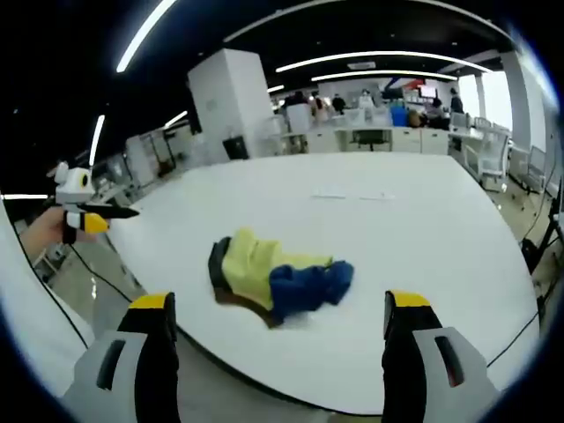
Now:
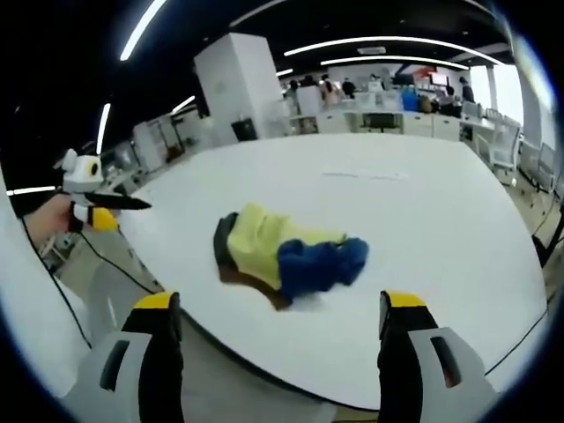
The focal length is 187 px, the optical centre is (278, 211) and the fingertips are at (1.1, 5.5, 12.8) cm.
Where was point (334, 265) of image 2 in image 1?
[321, 288]
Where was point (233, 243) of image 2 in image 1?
[228, 267]
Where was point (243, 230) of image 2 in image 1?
[236, 255]
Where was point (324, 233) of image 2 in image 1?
[312, 257]
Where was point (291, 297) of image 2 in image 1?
[283, 317]
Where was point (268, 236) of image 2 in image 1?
[260, 261]
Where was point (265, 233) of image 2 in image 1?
[257, 258]
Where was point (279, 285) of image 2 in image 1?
[271, 307]
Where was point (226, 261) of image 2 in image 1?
[220, 283]
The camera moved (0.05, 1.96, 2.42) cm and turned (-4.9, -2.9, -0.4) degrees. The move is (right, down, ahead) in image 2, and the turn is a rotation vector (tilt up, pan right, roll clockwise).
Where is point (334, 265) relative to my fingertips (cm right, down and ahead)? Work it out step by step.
Same point in image 1: (321, 288)
Lens distortion: small
Corrected for the turn = (321, 288) rotated by (4.9, 2.9, 0.4) degrees = (329, 271)
Shift in y = 271 - 265 = 6 px, too small to triangulate
Estimated depth ~ 26.8 cm
Right of the camera ~ 8.4 cm
Down from the camera ~ 8.2 cm
From the fingertips = (right, down, depth) - fingertips = (8.4, 8.2, 26.8) - (1.1, 5.5, 12.8) = (7.3, 2.7, 14.0) cm
Is that point where the fingertips would close? no
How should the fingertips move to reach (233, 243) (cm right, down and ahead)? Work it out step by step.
Same point in image 1: (228, 267)
Lens distortion: small
Corrected for the turn = (228, 267) rotated by (4.9, 2.9, 0.4) degrees = (239, 249)
Shift in x = 239 - 233 = 6 px, too small to triangulate
Estimated depth ~ 33.7 cm
Right of the camera ~ -8.3 cm
Down from the camera ~ 5.9 cm
From the fingertips = (right, down, depth) - fingertips = (-8.3, 5.9, 33.7) - (1.1, 5.5, 12.8) = (-9.4, 0.4, 20.9) cm
Is that point where the fingertips would close? no
